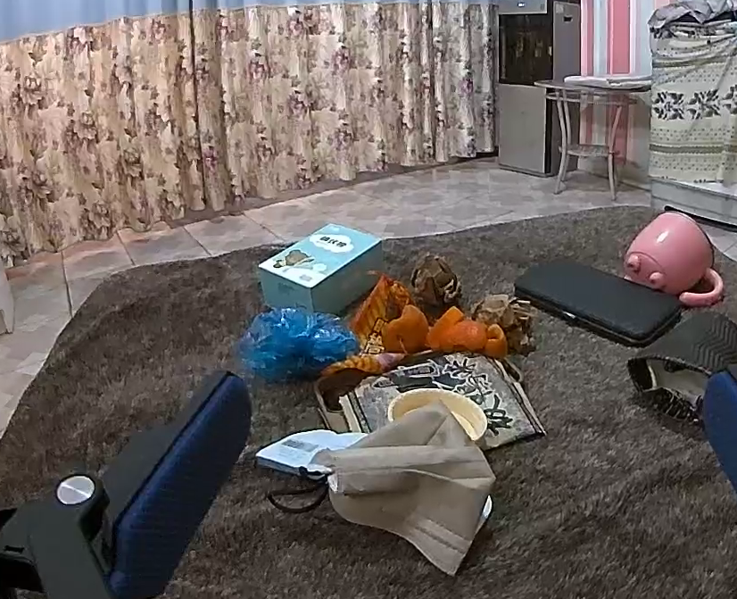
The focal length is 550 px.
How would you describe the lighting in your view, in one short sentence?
The room is lit well enough to see the objects clearly.
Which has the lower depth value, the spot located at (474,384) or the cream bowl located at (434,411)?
The nearer one is the cream bowl.
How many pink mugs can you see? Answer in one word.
One
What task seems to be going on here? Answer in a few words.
Picking up cluttered items
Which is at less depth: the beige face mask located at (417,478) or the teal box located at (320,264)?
Closer: the beige face mask
